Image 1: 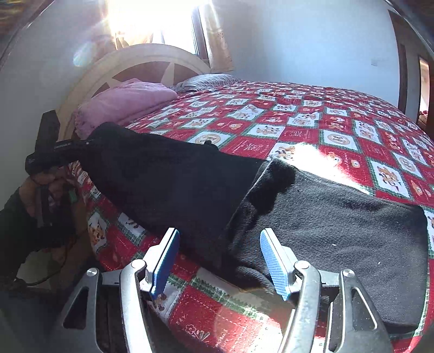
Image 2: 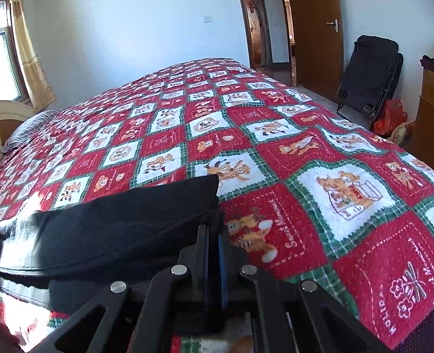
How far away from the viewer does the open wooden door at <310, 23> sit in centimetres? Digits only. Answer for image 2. 166.5
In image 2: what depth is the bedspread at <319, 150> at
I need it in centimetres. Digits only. 19.5
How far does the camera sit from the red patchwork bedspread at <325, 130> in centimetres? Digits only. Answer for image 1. 31.3
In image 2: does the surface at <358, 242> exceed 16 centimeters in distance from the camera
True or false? False
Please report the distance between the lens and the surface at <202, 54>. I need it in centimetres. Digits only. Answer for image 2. 202.2
